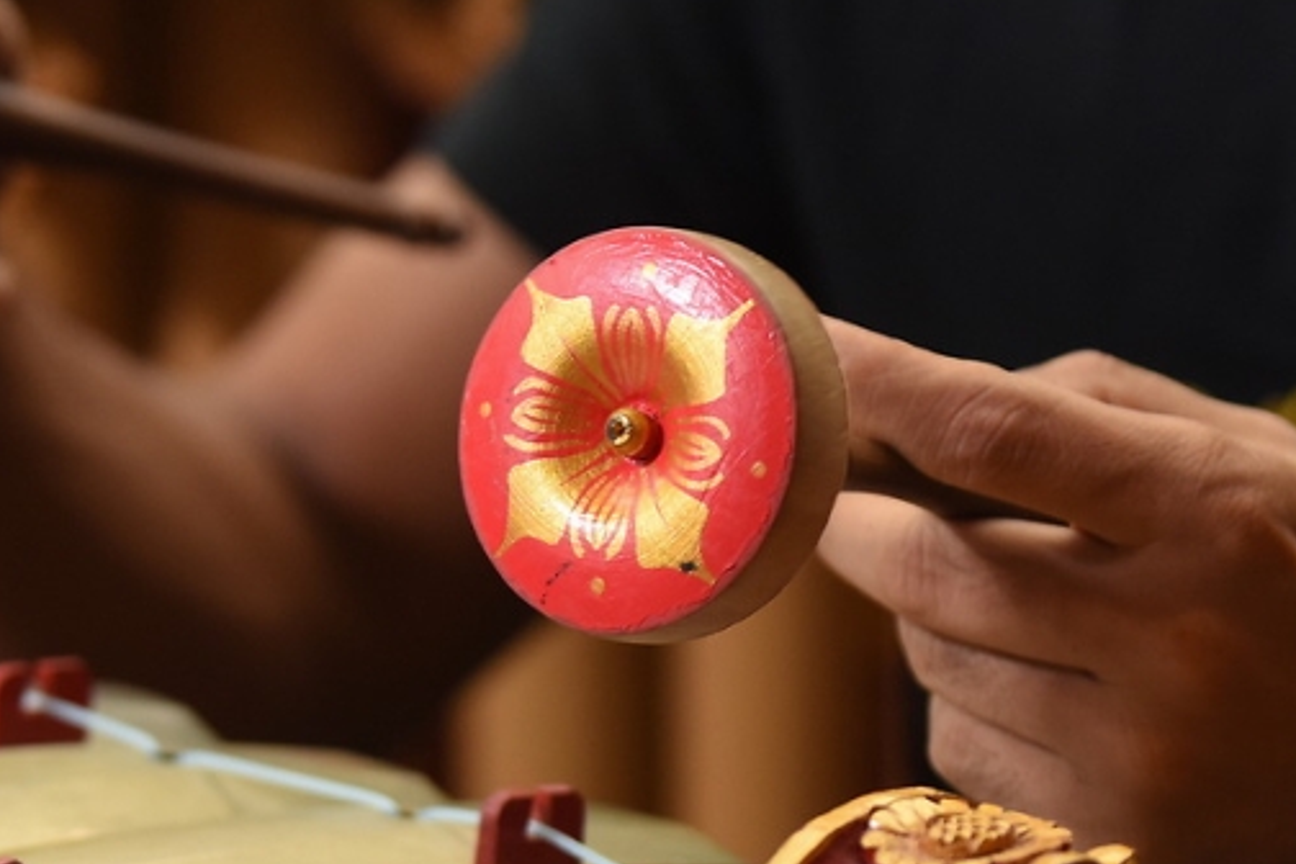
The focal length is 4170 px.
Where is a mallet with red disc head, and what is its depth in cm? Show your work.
Location: (662, 435)
Endpoints: (461, 405), (1014, 510)
Span in the image = sqrt((1014 - 461)^2 + (510 - 405)^2) = 563 px
Physical span ≈ 10.0 cm
Distance from the camera = focal length * physical span / span in the image = 4170 * 10.0 / 563 = 74.1 cm
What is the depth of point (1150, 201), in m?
1.300
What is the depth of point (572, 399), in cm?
75.5
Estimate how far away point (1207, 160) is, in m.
1.289
